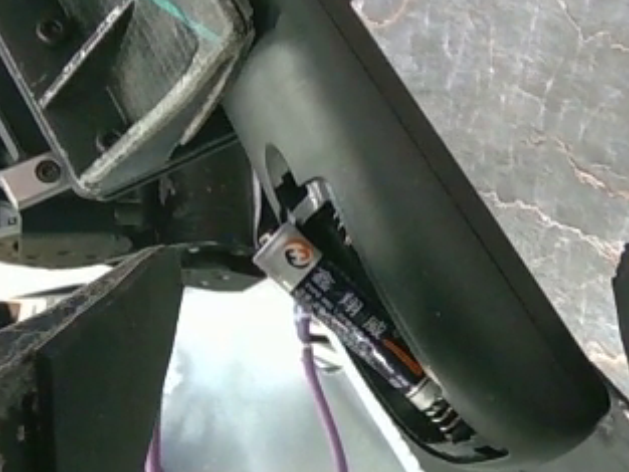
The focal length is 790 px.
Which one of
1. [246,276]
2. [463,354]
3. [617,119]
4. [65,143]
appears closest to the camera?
[463,354]

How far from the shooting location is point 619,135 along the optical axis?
0.308 metres

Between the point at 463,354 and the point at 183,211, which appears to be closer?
the point at 463,354

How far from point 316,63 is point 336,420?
397mm

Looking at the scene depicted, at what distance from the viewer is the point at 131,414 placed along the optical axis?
12.9 centimetres

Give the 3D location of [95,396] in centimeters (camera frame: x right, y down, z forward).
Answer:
(-3.0, 2.2, 11.5)

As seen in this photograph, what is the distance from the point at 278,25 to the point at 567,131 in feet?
0.769

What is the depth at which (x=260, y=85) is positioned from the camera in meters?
0.140

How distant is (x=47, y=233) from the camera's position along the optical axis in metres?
0.324

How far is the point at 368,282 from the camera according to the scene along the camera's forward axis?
0.137m

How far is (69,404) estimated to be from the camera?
10.6 centimetres

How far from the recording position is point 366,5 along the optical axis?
49.4 centimetres

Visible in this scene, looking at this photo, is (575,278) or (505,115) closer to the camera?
(575,278)

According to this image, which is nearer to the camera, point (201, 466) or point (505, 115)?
point (505, 115)

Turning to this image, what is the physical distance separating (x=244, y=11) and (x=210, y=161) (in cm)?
26.9

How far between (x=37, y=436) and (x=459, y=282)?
0.063m

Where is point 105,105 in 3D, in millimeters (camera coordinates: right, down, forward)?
(-50, -32, 193)

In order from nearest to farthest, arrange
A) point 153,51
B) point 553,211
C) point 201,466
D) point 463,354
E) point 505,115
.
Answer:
point 463,354
point 153,51
point 553,211
point 505,115
point 201,466

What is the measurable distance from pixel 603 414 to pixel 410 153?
5.3 cm

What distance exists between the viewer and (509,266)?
0.127 metres

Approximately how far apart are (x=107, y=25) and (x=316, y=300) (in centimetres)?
7.2

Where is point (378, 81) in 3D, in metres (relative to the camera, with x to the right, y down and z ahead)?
(0.011, -0.026, 0.130)

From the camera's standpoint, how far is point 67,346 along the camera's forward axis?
0.346 feet
